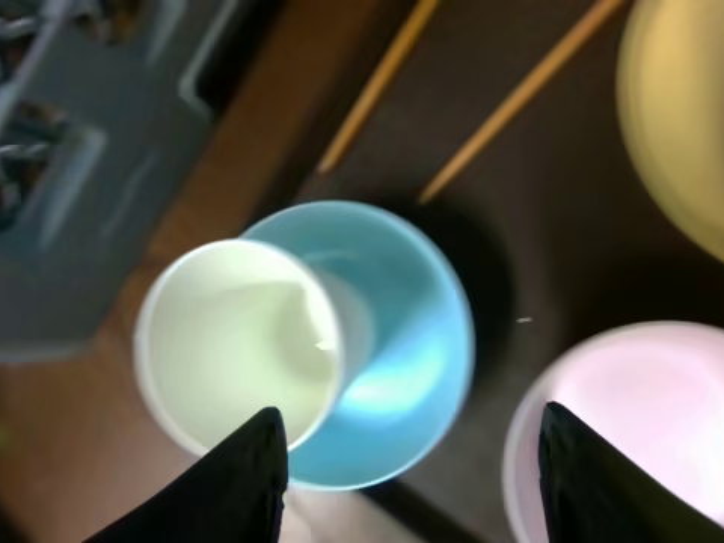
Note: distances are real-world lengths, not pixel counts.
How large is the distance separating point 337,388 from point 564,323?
0.12 m

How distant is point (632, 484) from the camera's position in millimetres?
61

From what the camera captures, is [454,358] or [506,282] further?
[506,282]

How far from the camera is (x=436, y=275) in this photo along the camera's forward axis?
205mm

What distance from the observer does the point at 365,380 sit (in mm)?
242

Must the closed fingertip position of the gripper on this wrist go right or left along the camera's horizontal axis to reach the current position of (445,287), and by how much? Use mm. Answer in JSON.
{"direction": "right", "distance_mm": 27}

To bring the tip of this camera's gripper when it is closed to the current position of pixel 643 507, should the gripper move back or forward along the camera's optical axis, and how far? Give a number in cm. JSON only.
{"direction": "back", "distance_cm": 3.8}

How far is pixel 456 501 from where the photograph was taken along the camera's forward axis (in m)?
0.23

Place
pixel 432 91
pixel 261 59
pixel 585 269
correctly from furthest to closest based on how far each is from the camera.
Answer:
pixel 261 59 > pixel 432 91 > pixel 585 269

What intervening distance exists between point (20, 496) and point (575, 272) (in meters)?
0.33

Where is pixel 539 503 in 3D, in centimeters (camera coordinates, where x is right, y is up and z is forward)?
(6.9, -9.1, 18.5)

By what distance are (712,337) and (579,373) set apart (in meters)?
0.05

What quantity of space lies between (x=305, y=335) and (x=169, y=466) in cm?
10.9

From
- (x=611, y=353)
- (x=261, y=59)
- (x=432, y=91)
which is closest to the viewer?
(x=611, y=353)

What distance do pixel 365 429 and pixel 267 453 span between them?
156 millimetres

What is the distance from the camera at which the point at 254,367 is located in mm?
216

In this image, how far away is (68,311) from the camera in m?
0.27

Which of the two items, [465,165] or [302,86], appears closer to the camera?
[465,165]

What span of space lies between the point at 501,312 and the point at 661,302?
0.07 metres

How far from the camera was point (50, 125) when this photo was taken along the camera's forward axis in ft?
0.67

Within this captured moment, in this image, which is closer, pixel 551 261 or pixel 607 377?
pixel 607 377

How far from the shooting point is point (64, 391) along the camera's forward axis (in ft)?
0.97

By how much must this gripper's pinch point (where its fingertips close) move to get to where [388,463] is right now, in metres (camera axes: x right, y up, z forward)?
(0.003, -0.044, 0.106)

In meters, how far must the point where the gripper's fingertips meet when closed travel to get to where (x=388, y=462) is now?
0.12

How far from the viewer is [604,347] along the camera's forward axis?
18.4cm

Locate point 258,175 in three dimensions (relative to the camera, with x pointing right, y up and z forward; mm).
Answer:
(-55, 52, 269)

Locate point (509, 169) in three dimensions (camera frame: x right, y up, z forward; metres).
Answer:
(0.072, 0.050, 0.234)
